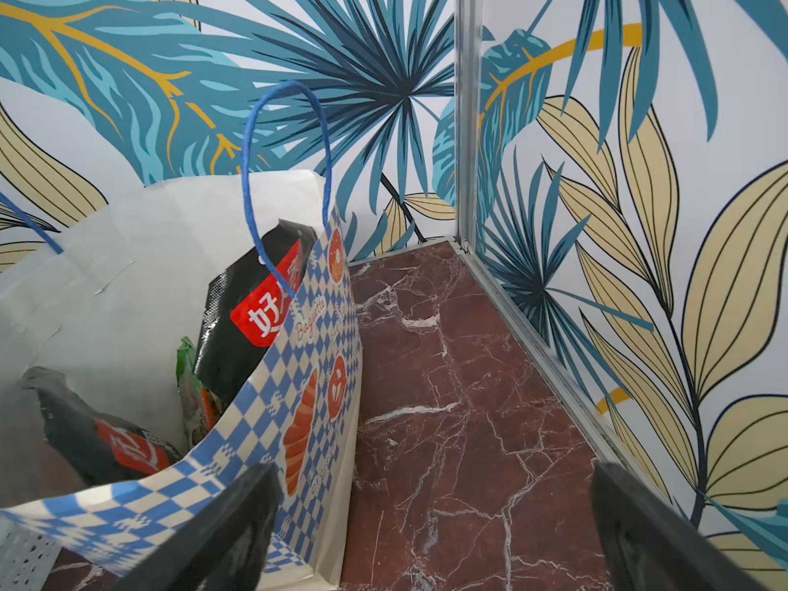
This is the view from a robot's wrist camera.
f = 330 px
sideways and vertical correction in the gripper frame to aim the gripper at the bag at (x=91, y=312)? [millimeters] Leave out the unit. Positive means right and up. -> (-299, -57)
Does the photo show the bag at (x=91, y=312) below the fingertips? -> no
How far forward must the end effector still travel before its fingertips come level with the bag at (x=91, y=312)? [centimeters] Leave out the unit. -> 18.5
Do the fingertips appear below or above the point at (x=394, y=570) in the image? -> above
